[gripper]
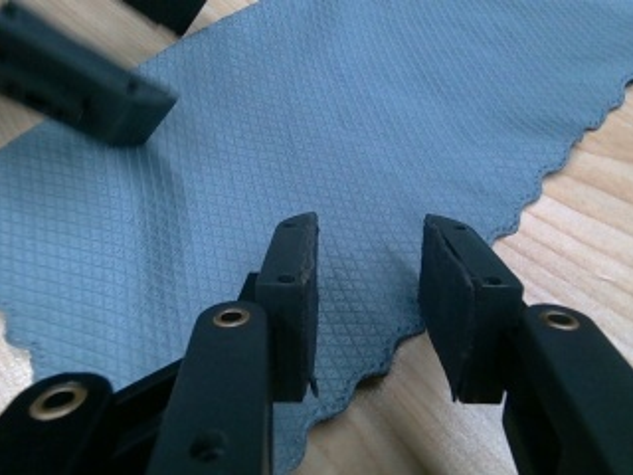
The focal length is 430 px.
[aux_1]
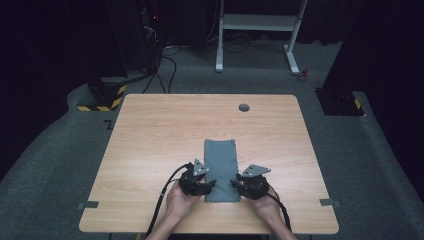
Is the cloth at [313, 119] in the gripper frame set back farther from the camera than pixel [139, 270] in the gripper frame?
Yes
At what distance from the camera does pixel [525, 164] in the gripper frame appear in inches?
5.1
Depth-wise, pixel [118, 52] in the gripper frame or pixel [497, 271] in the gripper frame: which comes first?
pixel [497, 271] in the gripper frame
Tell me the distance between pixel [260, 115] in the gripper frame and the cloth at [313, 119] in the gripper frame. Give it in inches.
0.7
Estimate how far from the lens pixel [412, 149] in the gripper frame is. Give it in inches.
5.3
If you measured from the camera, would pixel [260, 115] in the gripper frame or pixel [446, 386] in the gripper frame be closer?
pixel [446, 386] in the gripper frame
